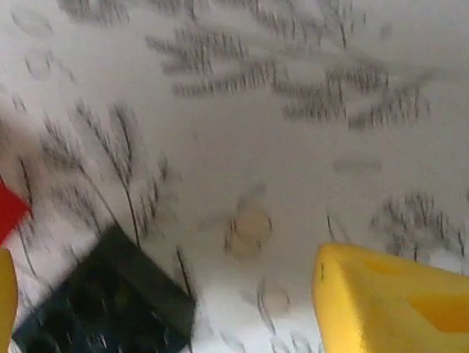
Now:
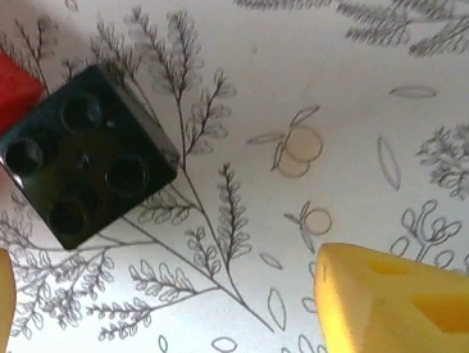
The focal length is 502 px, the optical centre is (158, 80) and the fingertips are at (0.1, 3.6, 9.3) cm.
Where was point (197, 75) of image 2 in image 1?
[142, 163]
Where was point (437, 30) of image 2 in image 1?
[374, 102]
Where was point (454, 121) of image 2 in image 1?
[402, 192]
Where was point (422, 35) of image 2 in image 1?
[359, 108]
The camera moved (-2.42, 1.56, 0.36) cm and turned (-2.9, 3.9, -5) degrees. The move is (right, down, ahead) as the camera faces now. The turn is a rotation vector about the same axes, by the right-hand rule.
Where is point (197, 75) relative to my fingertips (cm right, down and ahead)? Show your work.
In image 1: (142, 163)
Lens distortion: small
With the camera's turn undone = (142, 163) rotated by (2.9, -3.9, 5) degrees = (102, 134)
Shift in x = 102 - 197 = -95 px
Pixels from centre = 102 - 158 = -56 px
Depth = (focal length × move right - pixels from centre × move ahead) / shift = (502 × (-2.42) - (-56) × 0.36) / (-95) = (-1214.84 - (-20.16)) / (-95) = -1194.68 / (-95) = 12.6 cm
Right of the camera = (x - centre x) × depth / focal length = (197 - 158) × 12.6 / 502 = 1.0 cm
Down from the camera = (y - centre y) × depth / focal length = (75 - 80) × 12.6 / 502 = -0.1 cm
From the fingertips = (right, down, depth) - fingertips = (1.0, -0.1, 12.6) - (0.1, 3.6, 9.3) = (0.9, -3.7, 3.3) cm
Between the fingers? no
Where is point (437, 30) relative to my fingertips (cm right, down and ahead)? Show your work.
In image 1: (374, 102)
Lens distortion: small
With the camera's turn undone = (374, 102) rotated by (2.9, -3.9, 5) degrees = (333, 93)
Shift in x = 333 - 437 = -104 px
Pixels from centre = 333 - 158 = 175 px
Depth = (focal length × move right - pixels from centre × move ahead) / shift = (502 × (-2.42) - 175 × 0.36) / (-104) = (-1214.84 - 63) / (-104) = -1277.84 / (-104) = 12.3 cm
Right of the camera = (x - centre x) × depth / focal length = (437 - 158) × 12.3 / 502 = 6.8 cm
Down from the camera = (y - centre y) × depth / focal length = (30 - 80) × 12.3 / 502 = -1.2 cm
From the fingertips = (right, down, depth) - fingertips = (6.8, -1.2, 12.3) - (0.1, 3.6, 9.3) = (6.7, -4.8, 3.0) cm
Between the fingers? no
